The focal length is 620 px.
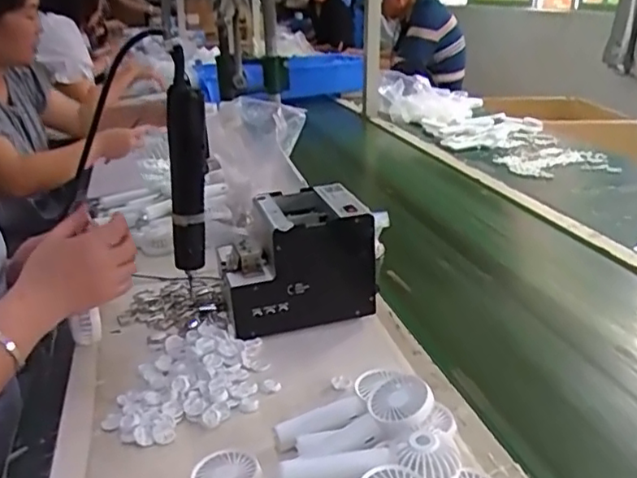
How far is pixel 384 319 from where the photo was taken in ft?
2.585

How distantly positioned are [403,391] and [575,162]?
112.5 cm

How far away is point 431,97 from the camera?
2.046 m

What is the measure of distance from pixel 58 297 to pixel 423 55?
2.496 m

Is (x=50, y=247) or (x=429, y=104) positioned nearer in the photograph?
(x=50, y=247)

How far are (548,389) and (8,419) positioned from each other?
2.025 ft

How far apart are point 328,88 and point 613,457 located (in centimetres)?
182.7

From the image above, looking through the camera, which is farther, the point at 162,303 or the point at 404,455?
the point at 162,303

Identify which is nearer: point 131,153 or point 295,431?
point 295,431

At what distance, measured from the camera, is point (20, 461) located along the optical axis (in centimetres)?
57.1

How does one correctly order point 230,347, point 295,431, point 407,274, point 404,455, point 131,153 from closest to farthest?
point 404,455, point 295,431, point 230,347, point 407,274, point 131,153

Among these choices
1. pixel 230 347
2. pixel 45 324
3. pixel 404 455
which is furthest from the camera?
pixel 230 347

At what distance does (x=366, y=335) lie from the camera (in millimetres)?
746

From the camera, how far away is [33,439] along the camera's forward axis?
59.3cm

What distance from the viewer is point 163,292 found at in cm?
86.3

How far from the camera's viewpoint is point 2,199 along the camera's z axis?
4.371 ft

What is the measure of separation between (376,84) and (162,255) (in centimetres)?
119.8

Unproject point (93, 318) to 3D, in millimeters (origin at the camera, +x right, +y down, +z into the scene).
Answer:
(-276, 97, 758)

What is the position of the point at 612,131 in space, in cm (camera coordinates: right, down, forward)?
(89.7, -32.9, 188.7)

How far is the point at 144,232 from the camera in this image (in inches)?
41.37

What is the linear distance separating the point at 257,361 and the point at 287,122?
46.3 centimetres

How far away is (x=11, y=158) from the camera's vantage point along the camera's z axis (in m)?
1.165

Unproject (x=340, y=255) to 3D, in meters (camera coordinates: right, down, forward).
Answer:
(0.027, 0.020, 0.738)
